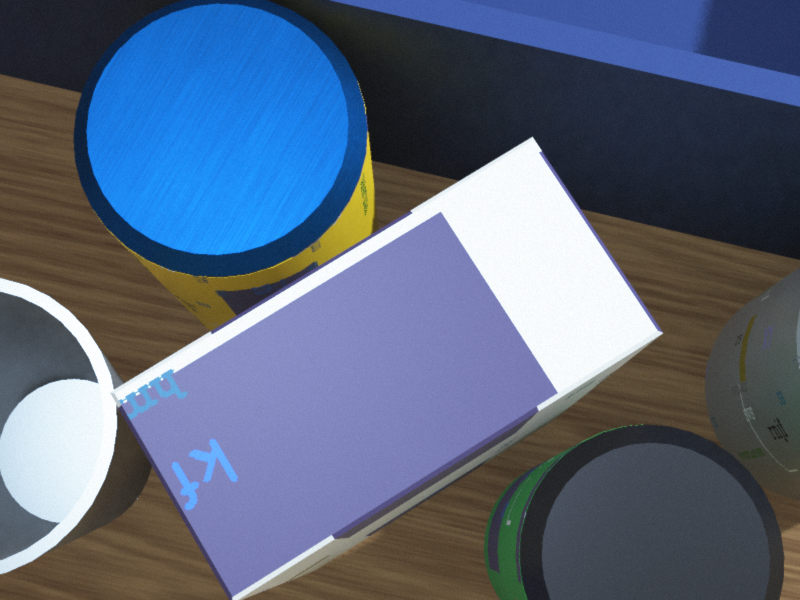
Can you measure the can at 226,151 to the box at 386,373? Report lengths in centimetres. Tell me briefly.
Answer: Close to 8.8 centimeters.
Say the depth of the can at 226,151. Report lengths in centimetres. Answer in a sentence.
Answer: It's about 27.5 centimeters away.
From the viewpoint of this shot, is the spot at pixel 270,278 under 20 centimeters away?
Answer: no
